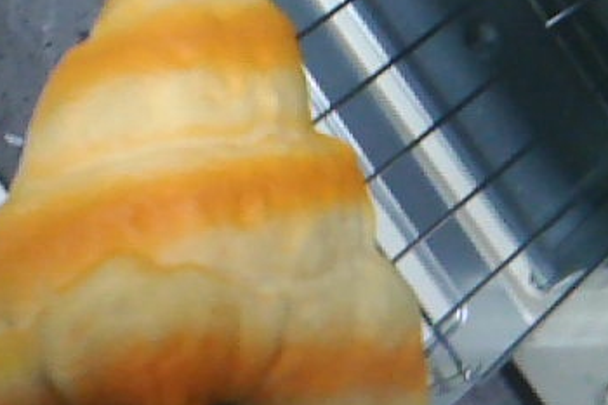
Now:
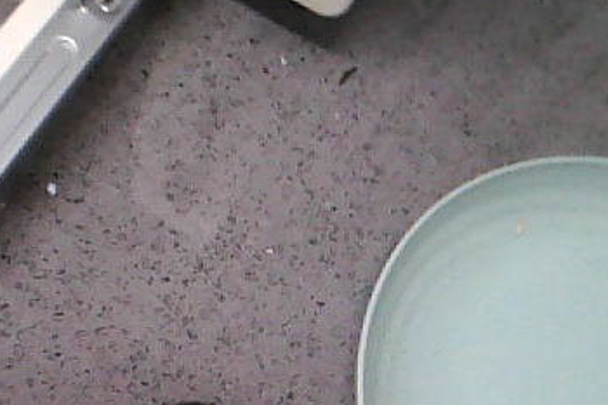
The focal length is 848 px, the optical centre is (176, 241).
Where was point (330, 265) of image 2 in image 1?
out of view
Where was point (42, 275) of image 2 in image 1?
out of view
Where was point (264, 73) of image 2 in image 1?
out of view
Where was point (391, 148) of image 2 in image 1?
out of view
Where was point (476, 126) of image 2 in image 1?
out of view
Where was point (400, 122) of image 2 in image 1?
out of view
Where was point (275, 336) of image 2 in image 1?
out of view
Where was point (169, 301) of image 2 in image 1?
out of view
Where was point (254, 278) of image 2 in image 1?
out of view
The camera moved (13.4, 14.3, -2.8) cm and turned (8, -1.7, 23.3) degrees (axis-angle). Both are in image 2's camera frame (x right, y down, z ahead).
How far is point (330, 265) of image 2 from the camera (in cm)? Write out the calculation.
Same point in image 1: out of view, so can't triangulate
Depth by eye ≈ 31.9 cm
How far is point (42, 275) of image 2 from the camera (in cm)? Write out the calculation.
Same point in image 1: out of view, so can't triangulate
Depth by eye ≈ 30.0 cm
